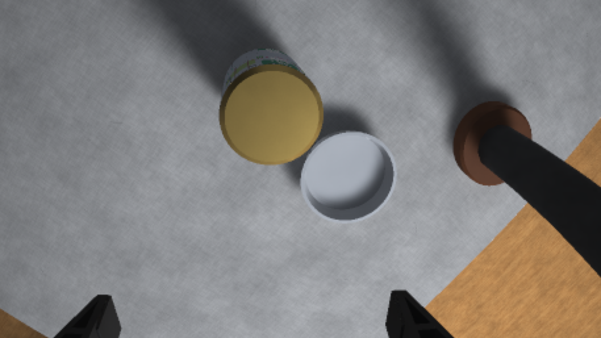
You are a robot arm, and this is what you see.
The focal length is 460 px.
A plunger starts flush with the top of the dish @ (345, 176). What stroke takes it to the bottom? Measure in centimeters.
About 1.7 cm.

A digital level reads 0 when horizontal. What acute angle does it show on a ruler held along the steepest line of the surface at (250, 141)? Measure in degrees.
About 0°.

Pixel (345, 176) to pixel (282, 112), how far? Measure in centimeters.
About 15.8 cm.

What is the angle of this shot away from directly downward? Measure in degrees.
About 22°.

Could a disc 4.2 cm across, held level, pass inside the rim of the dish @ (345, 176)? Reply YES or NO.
YES.

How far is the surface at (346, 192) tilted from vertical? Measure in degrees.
About 90°.

